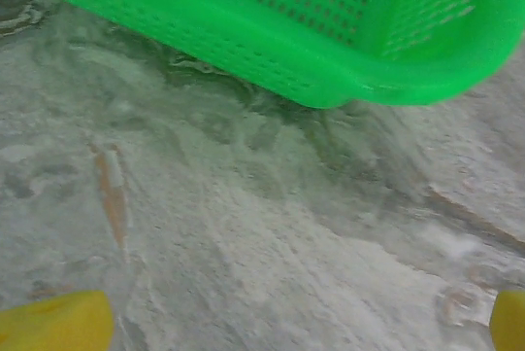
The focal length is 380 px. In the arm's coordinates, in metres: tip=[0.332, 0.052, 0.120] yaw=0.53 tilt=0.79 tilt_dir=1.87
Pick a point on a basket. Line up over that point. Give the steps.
Basket: at (327, 20)
Spot straight below the gripper: (253, 303)
Offset right in the image ≈ 0.039 m
Offset up in the image ≈ 0.166 m
Image right, in the arm's axes = (cos(yaw), sin(yaw)) = (cos(0.53), sin(0.53)) = (0.863, 0.506)
Image up, in the arm's axes = (-sin(yaw), cos(yaw)) = (-0.506, 0.863)
Move = offset right × image right + offset up × image up = 0.039 × (0.863, 0.506) + 0.166 × (-0.506, 0.863) = (-0.050, 0.163) m
Goal = tip + move = (0.332, 0.052) + (-0.050, 0.163) = (0.282, 0.215) m
Length of the move = √((-0.050)² + 0.163²) = 0.170 m
Already lined up (within 0.02 m)? 0.170 ≥ 0.02, so no
